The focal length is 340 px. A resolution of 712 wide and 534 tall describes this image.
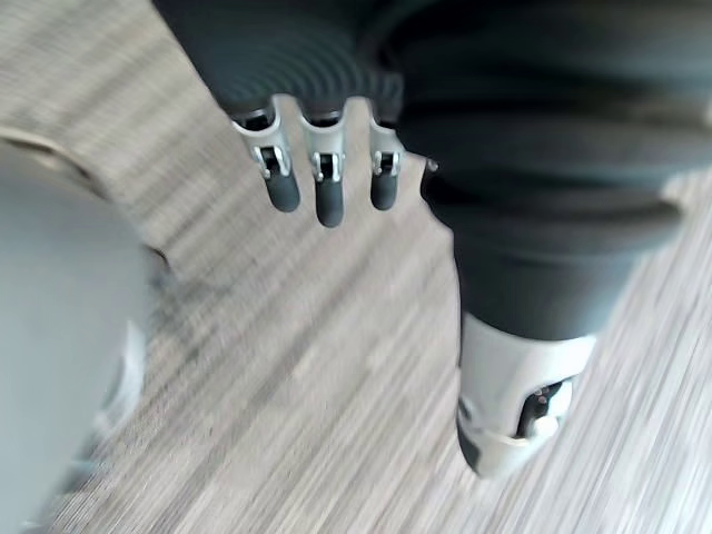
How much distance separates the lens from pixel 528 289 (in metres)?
0.064

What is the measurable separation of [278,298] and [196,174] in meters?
0.238

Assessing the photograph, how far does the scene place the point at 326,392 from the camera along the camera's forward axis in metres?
0.623

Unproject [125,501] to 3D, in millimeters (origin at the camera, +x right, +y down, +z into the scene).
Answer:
(-350, 326, 484)

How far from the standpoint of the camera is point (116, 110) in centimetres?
49.0

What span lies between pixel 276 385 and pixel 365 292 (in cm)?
23.5

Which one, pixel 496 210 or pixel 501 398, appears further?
pixel 501 398

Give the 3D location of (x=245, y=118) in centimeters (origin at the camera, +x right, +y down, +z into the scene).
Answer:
(-4.7, -6.1, 13.0)

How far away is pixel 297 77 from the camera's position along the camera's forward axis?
0.093 meters

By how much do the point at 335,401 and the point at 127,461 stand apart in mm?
325

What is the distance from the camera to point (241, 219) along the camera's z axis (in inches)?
22.11

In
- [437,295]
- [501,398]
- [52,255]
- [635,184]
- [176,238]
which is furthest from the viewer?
[437,295]

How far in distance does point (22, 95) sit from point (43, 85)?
0.096ft

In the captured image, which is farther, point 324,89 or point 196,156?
point 196,156

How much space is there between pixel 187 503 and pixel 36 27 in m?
0.721

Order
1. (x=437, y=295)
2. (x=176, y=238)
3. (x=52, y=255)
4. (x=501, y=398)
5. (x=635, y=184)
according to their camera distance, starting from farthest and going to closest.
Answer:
1. (x=437, y=295)
2. (x=176, y=238)
3. (x=52, y=255)
4. (x=501, y=398)
5. (x=635, y=184)

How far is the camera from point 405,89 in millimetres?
84

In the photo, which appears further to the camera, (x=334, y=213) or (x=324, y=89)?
(x=334, y=213)

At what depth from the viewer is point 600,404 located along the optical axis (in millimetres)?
1006

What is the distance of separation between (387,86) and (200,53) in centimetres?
4.8

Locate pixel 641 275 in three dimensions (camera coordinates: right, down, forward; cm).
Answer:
(91.9, -0.3, 112.7)

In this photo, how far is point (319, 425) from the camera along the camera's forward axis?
617mm

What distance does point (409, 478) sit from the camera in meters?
0.702
